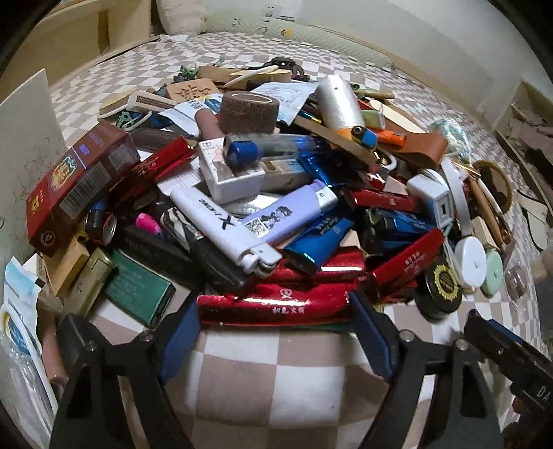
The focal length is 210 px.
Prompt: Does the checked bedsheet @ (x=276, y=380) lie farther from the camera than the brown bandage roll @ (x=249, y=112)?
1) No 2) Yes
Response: 1

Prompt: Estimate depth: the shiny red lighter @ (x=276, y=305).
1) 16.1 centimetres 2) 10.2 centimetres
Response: 2

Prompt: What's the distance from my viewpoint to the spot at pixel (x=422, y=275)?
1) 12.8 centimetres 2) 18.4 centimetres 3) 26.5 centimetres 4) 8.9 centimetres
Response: 1

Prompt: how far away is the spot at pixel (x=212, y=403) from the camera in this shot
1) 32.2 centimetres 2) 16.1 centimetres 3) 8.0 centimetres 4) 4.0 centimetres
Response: 3

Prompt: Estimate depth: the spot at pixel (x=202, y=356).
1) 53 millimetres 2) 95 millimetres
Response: 2

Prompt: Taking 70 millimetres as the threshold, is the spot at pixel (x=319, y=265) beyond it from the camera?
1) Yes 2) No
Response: 1

